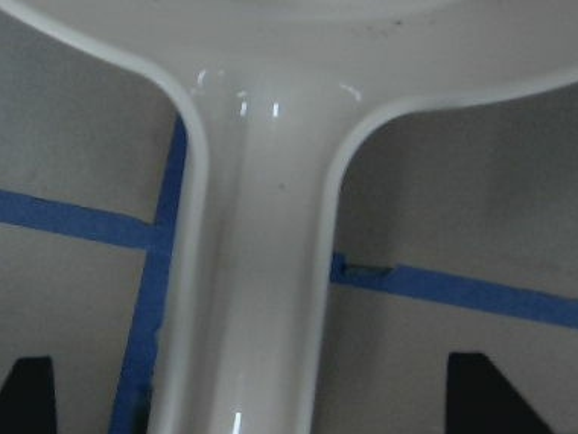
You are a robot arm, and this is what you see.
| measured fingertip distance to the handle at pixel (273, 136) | 6 centimeters. |
